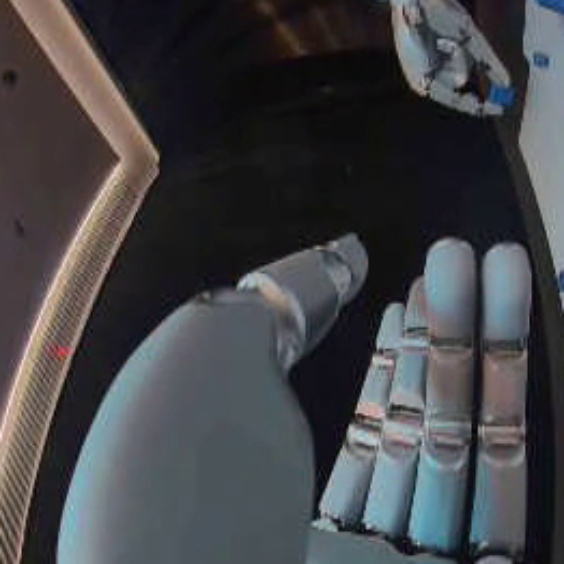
the surface at (334,65) depth estimate = 4.2 feet
direct distance the surface at (201,175)–the surface at (367,63) = 2.8 feet
the surface at (319,100) vs the surface at (375,147) farther = the surface at (319,100)
real distance the surface at (334,65) to the surface at (97,240) = 4.2 feet
3D distance between the surface at (375,147) and the surface at (319,100) = 1.3 feet
distance camera to the surface at (201,175) = 4.4 feet
measured depth of the surface at (367,63) = 4.0 feet
